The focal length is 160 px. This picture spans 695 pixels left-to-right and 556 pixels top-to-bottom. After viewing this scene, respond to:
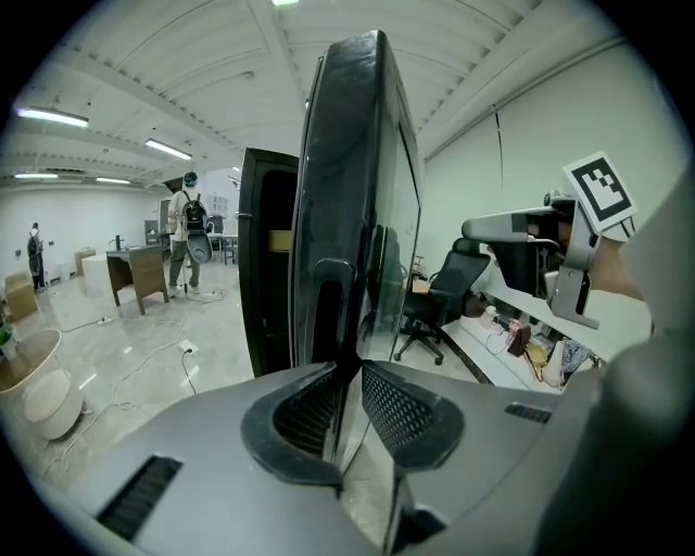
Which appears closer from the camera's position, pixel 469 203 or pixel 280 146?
pixel 469 203

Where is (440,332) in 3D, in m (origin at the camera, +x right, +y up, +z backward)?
(1.042, -0.603, -1.664)

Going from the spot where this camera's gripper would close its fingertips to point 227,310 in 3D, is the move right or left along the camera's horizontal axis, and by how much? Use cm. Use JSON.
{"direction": "left", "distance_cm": 145.5}

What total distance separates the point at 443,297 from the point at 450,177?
1871 millimetres

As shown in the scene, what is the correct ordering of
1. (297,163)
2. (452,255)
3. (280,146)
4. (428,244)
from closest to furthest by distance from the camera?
1. (297,163)
2. (452,255)
3. (428,244)
4. (280,146)

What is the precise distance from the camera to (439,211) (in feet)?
7.124

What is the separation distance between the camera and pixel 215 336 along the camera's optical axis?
1.226 meters

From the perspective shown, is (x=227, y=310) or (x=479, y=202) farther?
(x=227, y=310)

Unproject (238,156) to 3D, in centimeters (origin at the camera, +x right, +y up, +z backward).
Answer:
(-250.2, 280.7, -279.0)

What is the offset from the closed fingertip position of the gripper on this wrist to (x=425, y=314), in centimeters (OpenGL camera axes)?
(61.5, -22.8, -113.0)

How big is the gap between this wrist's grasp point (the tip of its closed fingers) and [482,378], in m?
1.595

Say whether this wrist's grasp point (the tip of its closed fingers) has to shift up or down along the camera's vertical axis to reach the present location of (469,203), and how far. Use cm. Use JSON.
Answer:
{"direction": "up", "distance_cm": 93.6}

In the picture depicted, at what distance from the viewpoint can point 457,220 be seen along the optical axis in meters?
1.767

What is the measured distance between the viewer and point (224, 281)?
2.495 m

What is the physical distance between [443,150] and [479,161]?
3.005 feet

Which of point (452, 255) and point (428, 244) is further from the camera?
point (428, 244)

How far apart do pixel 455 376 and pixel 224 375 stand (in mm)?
1787

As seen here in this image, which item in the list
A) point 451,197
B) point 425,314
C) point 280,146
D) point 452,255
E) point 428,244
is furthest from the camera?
point 280,146

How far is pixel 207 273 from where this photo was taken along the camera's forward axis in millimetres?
2785

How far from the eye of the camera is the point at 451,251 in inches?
61.71

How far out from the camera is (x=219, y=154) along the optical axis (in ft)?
8.335

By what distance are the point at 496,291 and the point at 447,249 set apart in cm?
93.7

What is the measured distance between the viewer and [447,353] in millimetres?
1397

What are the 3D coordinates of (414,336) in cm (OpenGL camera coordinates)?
(64.1, -54.8, -147.9)

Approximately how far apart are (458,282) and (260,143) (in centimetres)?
429.6

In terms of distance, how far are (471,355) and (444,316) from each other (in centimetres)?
52.0

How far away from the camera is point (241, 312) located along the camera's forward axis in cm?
170.6
